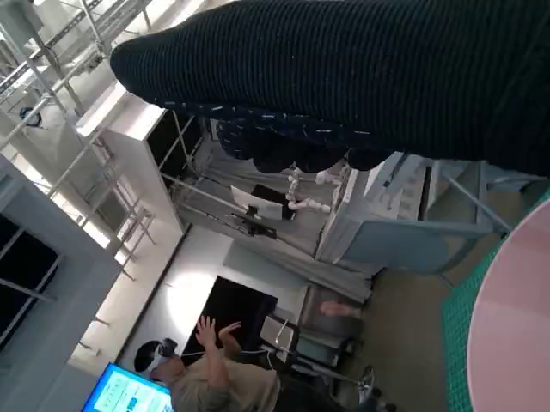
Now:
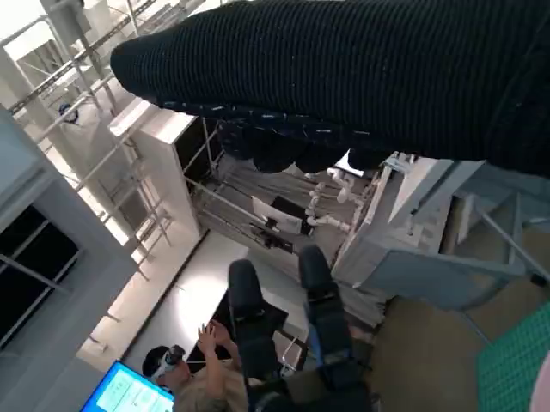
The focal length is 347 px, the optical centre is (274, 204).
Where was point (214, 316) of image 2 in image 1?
[205, 309]
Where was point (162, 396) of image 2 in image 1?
[160, 392]
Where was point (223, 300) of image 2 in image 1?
[212, 293]
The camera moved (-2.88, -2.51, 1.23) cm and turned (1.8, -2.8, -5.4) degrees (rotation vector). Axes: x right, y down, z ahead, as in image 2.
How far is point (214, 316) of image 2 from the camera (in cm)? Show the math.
Match in image 1: (205, 309)
Lens distortion: small
With the camera's turn undone = (205, 309) rotated by (-1.8, 2.8, 5.4) degrees = (212, 314)
Shift in x = 212 - 214 = -2 px, too small to triangulate
Depth ≈ 395.3 cm
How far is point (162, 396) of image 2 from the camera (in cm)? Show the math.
Match in image 1: (160, 392)
Lens distortion: small
With the camera's turn undone = (160, 392) rotated by (-1.8, 2.8, 5.4) degrees = (159, 392)
Shift in y = 392 - 396 = -4 px, too small to triangulate
Depth ≈ 278.6 cm
